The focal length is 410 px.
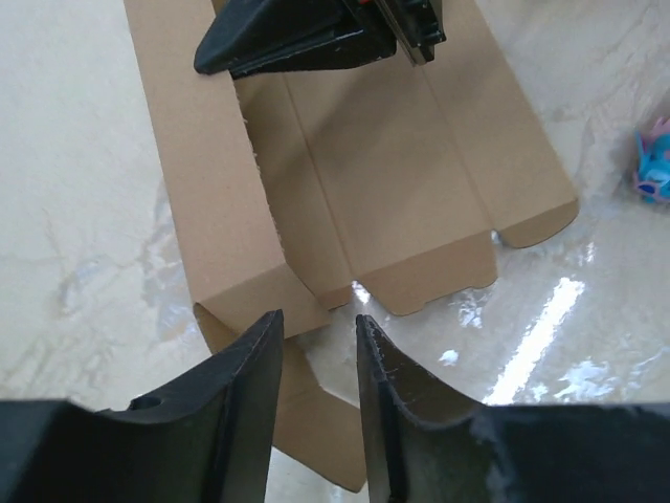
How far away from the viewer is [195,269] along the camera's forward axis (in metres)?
0.17

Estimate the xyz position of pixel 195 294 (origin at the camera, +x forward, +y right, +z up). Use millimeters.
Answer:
(169, -61, -17)

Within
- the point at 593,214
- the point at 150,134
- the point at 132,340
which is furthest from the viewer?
the point at 150,134

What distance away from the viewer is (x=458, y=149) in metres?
0.26

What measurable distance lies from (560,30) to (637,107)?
0.07 meters

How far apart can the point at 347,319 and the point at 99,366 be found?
0.558ft

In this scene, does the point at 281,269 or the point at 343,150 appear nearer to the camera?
the point at 281,269

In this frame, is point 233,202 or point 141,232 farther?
point 141,232

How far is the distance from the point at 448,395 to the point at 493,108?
0.24 metres

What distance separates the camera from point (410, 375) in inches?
3.52

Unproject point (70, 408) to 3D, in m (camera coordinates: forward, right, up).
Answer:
(0.034, -0.023, -0.013)

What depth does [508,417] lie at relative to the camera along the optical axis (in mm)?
33

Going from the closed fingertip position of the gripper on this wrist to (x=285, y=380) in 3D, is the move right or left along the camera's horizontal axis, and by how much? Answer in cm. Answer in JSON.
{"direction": "left", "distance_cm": 2.3}

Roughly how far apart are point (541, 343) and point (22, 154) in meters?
0.40

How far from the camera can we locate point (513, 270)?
0.793ft

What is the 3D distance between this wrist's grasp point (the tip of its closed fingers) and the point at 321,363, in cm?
10.9

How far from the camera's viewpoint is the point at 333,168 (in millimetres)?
273

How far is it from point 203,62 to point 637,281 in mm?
254

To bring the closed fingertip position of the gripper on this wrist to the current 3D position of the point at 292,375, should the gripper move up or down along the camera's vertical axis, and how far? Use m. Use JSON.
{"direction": "down", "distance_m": 0.045}

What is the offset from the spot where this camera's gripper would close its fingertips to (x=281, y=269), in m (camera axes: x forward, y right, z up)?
(0.014, -0.016, 0.018)

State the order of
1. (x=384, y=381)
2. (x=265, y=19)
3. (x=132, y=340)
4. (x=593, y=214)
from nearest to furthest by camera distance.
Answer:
1. (x=384, y=381)
2. (x=265, y=19)
3. (x=593, y=214)
4. (x=132, y=340)

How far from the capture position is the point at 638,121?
0.812 ft

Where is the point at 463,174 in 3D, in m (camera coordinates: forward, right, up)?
(0.258, 0.077, 0.051)

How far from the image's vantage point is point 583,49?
0.26 meters

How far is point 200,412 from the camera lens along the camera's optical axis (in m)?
0.06

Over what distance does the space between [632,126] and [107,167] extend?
0.36 metres

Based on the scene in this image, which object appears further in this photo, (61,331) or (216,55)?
(61,331)
